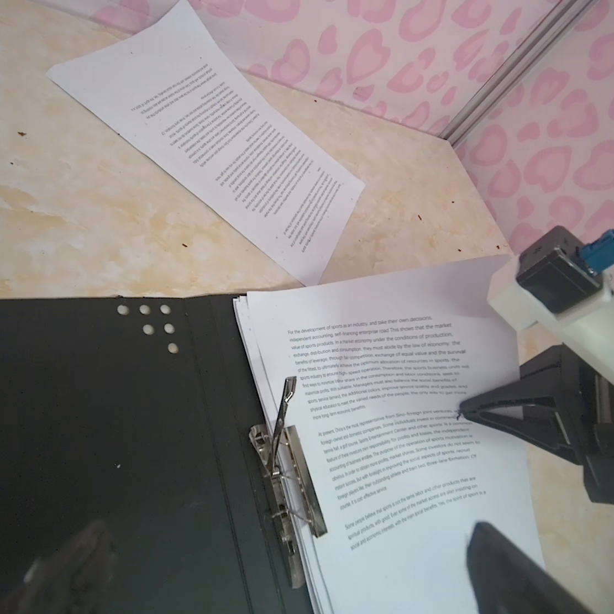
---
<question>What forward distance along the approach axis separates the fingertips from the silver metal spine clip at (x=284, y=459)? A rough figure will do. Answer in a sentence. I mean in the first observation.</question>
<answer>The forward offset of the silver metal spine clip at (x=284, y=459) from the gripper's fingertips along the gripper's axis is 131 mm.</answer>
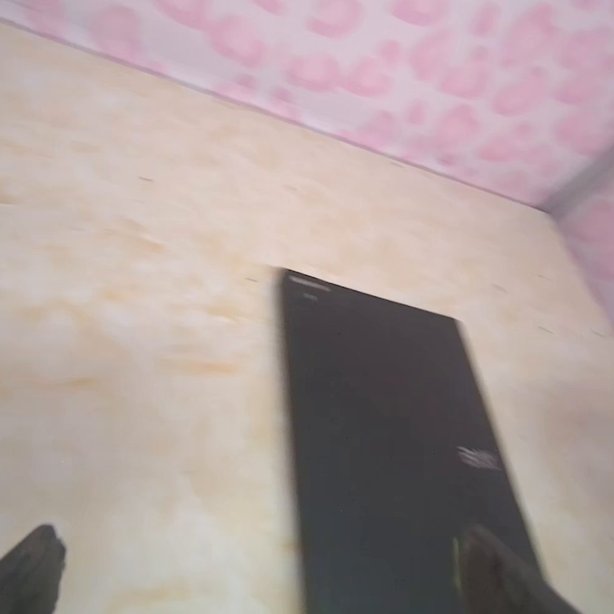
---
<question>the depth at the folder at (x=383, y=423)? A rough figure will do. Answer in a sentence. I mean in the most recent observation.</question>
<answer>Along the camera's viewing axis, the folder at (x=383, y=423) is 371 mm out.</answer>
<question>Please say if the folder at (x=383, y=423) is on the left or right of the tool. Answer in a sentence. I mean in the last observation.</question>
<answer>The folder at (x=383, y=423) is positioned to the gripper's right.</answer>
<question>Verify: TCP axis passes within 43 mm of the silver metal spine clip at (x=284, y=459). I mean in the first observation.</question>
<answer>No.</answer>
